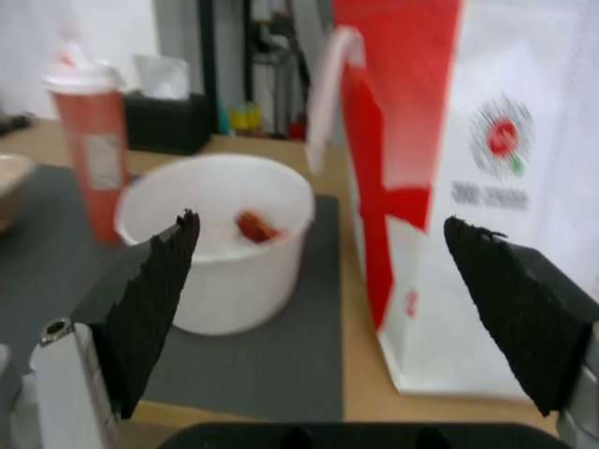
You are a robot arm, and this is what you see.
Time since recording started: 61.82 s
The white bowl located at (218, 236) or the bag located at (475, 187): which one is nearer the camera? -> The bag
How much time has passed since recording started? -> 61.82 s have passed since recording started.
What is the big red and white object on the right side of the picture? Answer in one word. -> Bag
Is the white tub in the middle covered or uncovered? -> The white tub is uncovered.
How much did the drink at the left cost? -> Can't tell from the photo.
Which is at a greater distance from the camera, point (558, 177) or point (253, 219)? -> Point (253, 219)
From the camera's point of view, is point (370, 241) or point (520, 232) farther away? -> Point (370, 241)
